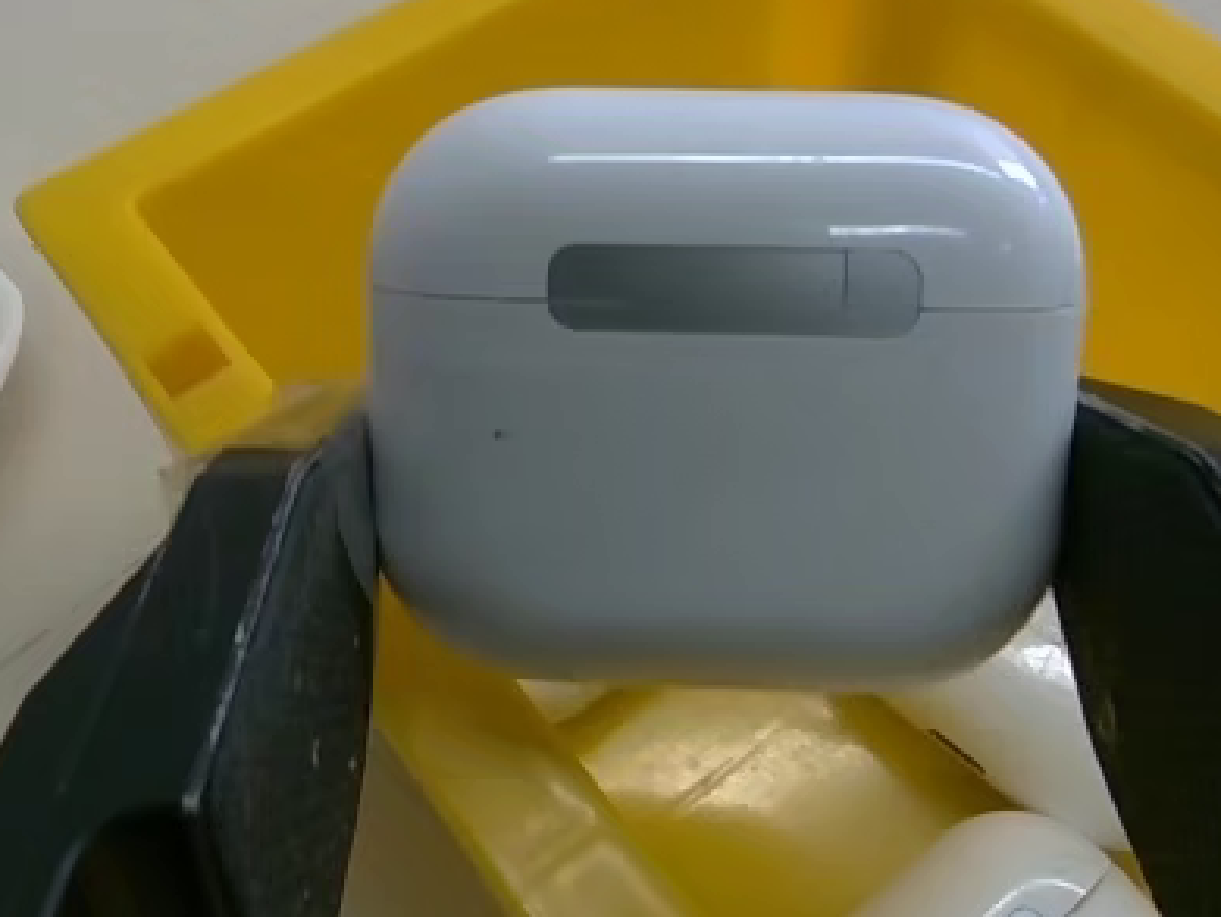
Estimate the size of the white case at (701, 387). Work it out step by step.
Real size ≈ 4.9 cm
Edges: (370, 379), (1074, 398)
Size in pixels = √((1074 - 370)² + (398 - 379)²) = 704 px
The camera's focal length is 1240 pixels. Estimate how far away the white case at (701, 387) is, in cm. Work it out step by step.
Distance = focal length × real size / size in pixels = 1240 × 4.9 / 704 = 8.6 cm
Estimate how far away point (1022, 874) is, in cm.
14.9
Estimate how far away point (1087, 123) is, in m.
0.154
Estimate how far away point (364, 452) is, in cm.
9.3
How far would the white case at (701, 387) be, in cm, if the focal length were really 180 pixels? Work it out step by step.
Distance = focal length × real size / size in pixels = 180 × 4.9 / 704 = 1.3 cm
